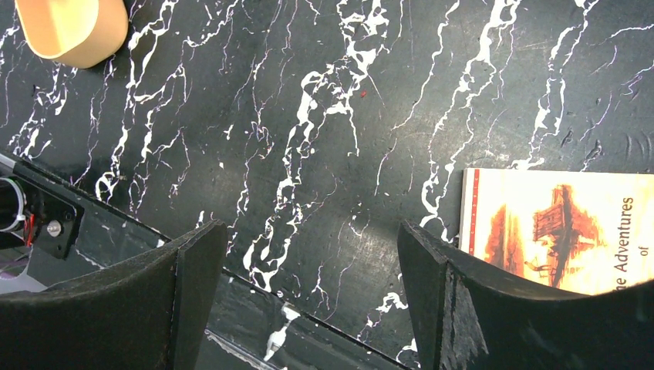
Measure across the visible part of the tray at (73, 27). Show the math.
Real size ~ 10.4 cm
Edges: (24, 34), (126, 34)
Apparent size = 126 - 24 = 102 px
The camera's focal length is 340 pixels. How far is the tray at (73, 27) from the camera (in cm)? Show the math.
Distance = focal length * real size / apparent size = 340 * 10.4 / 102 = 34.7 cm
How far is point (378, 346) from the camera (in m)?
0.301
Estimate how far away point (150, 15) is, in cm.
36.3
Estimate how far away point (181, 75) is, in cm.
35.3
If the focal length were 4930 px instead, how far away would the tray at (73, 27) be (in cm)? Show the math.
Distance = focal length * real size / apparent size = 4930 * 10.4 / 102 = 502.7 cm
